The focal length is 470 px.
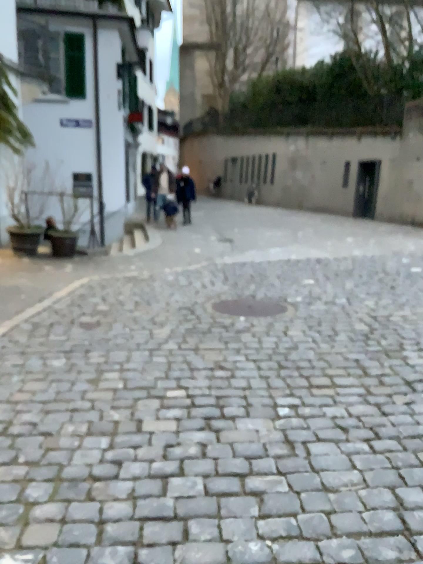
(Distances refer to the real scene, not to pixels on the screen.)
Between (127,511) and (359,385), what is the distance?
1.67 meters

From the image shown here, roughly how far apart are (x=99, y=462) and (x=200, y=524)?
0.60m

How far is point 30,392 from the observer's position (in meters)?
2.83

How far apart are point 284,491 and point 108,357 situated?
1801 millimetres

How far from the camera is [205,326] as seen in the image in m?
4.13

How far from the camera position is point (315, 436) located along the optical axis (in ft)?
7.77

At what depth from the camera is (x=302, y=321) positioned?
431cm

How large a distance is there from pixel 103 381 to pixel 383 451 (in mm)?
1681

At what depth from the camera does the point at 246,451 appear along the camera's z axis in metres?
2.24

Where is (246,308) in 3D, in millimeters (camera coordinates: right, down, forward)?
(360, 325, 4727)

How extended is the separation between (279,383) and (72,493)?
1.47 m

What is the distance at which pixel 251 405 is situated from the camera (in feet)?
8.88

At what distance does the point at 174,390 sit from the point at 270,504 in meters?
1.14

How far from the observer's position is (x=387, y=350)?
3.53 metres

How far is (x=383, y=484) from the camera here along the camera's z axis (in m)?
2.00

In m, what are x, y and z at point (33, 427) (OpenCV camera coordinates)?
(-0.91, 0.78, 2.44)

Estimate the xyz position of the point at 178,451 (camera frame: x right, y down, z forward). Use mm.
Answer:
(-151, 827, 2232)

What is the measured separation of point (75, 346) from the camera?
143 inches
